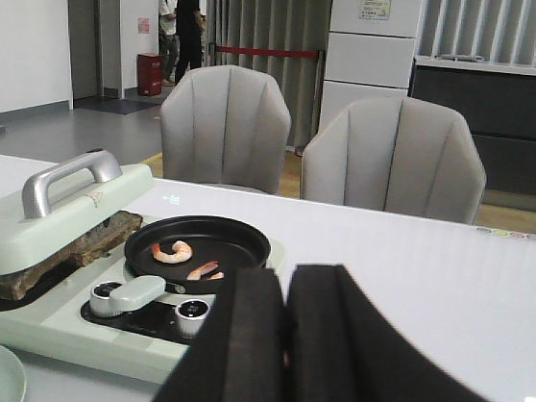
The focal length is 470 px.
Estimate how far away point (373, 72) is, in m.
3.207
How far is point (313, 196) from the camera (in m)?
1.317
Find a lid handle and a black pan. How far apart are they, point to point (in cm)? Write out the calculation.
Lid handle: at (100, 162), depth ≈ 53.9 cm
Black pan: at (229, 241), depth ≈ 60.5 cm
Difference across the image ≈ 17.2 cm
Depth difference = 60.5 - 53.9 = 6.6 cm
Distance = √(difference across the image² + depth difference²) = √(17.2² + 6.6²) = 18.4 cm
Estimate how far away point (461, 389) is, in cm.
7.0
